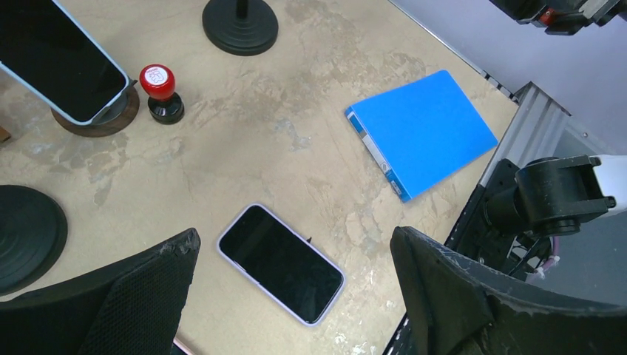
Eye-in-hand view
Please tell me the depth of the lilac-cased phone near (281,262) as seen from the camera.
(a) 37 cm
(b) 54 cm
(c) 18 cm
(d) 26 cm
a
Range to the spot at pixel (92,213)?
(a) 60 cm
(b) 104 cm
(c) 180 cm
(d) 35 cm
d
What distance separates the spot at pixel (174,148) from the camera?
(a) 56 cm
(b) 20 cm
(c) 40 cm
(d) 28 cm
c
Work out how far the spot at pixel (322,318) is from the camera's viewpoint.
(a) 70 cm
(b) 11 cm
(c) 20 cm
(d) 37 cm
d
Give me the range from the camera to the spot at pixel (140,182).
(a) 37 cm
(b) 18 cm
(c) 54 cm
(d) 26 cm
a
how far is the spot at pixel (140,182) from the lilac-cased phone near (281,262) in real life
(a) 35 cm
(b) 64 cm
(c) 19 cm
c
